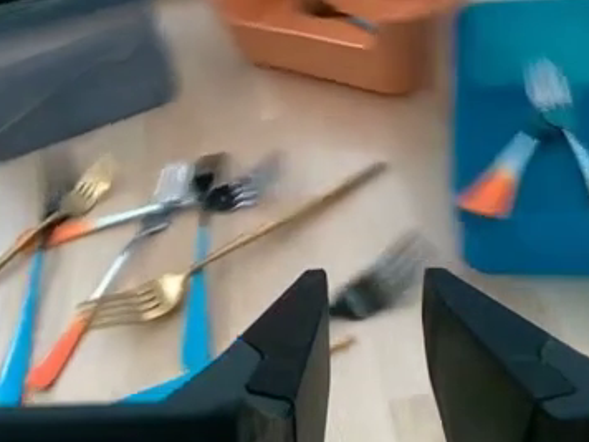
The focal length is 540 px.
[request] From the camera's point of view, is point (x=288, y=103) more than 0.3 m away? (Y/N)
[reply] Y
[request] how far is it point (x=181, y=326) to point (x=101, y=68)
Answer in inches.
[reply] approximately 8.7 in
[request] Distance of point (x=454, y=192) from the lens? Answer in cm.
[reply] approximately 33.9 cm
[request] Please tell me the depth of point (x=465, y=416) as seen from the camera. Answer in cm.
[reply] approximately 8.0 cm
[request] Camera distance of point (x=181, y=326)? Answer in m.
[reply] approximately 0.330 m
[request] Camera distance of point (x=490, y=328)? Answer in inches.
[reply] approximately 3.1 in
